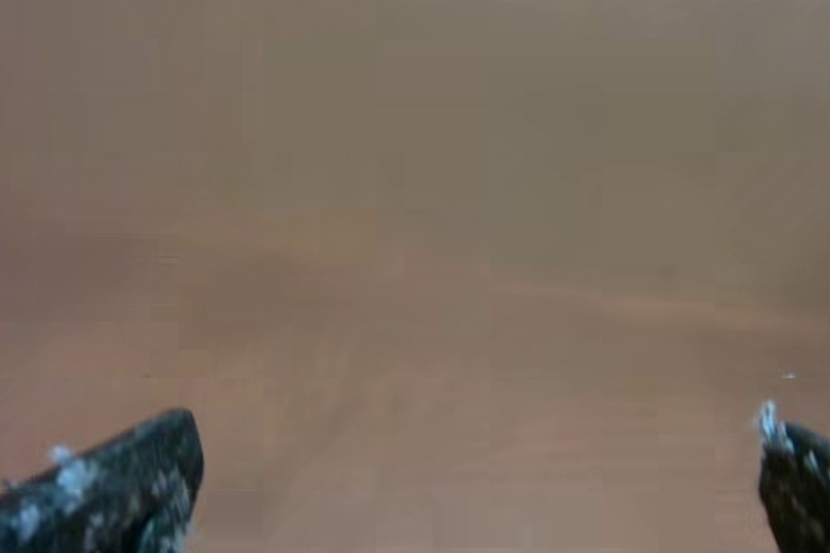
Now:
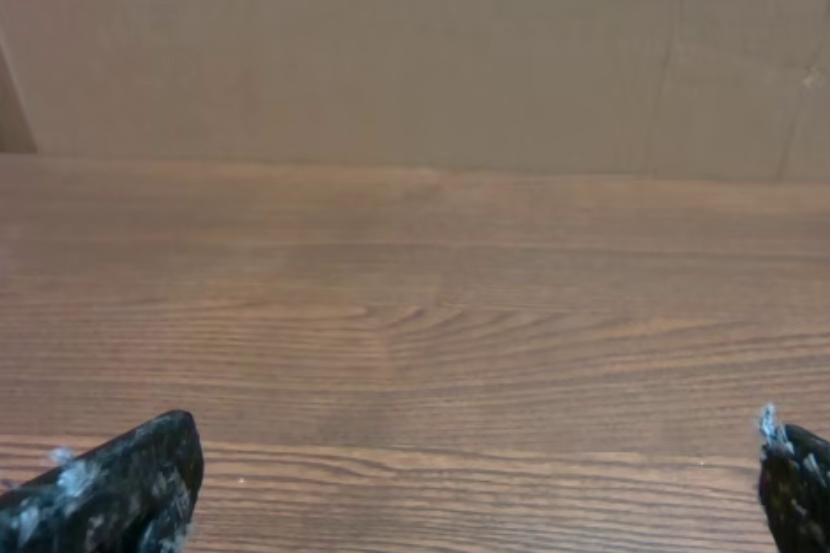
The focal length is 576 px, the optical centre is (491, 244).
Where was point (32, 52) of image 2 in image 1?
out of view
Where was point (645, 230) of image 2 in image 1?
[562, 310]
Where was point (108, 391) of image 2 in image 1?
out of view
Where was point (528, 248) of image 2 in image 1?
[449, 312]
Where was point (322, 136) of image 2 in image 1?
[259, 168]
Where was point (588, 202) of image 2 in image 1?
[512, 274]
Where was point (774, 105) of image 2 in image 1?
[690, 210]
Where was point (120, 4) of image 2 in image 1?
[70, 0]
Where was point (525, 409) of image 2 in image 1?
[426, 476]
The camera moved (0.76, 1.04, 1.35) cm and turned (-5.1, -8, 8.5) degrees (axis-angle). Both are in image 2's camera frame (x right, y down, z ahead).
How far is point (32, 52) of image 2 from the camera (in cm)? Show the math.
Same point in image 1: out of view, so can't triangulate
Depth: about 57.9 cm
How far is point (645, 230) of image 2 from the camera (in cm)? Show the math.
Same point in image 1: (562, 310)
Lens distortion: small
Without the rotation = (562, 310) rotated by (5.1, 8, -8.5) degrees = (650, 242)
Disparity in y = 242 - 230 = 12 px
Pixels from centre = 242 - 244 = -2 px
Depth = (focal length * move down - pixels from centre * move ahead) / disparity = (576 * 1.04 - (-2) * 1.35) / 12 = (599.04 - (-2.7)) / 12 = 601.74 / 12 = 50.1 cm
